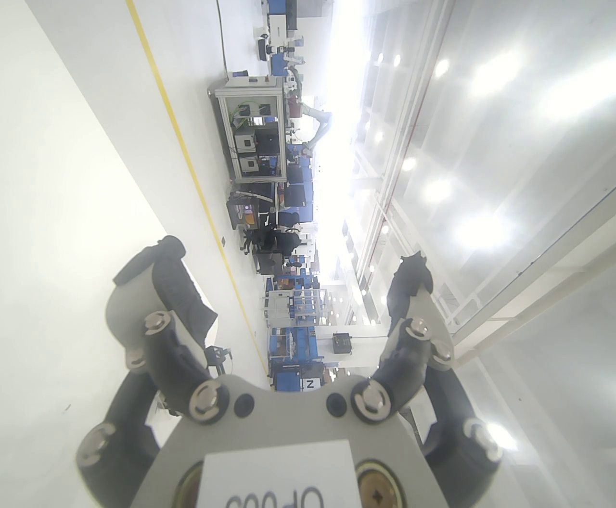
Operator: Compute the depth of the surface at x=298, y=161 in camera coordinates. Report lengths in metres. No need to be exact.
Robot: About 3.5m
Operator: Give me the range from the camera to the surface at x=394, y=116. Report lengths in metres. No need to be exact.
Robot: About 5.3m
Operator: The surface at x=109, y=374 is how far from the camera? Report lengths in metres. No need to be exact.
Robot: About 0.4m
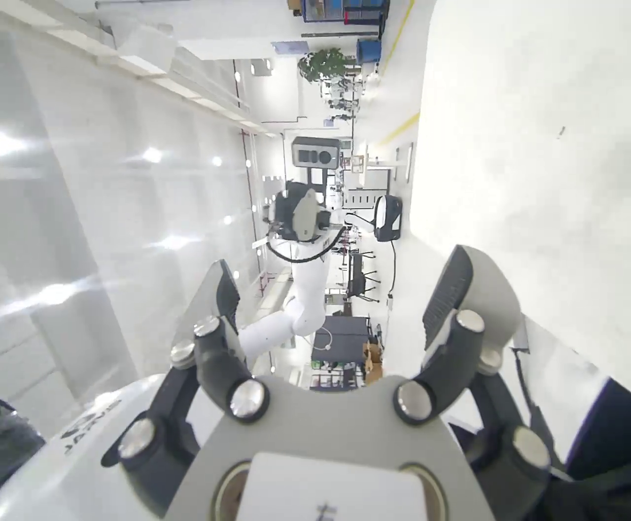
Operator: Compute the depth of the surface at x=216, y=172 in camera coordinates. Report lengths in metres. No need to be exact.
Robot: About 6.2m
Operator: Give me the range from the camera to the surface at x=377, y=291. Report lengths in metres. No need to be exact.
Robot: About 4.3m
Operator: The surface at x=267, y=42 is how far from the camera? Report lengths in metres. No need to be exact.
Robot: About 4.2m
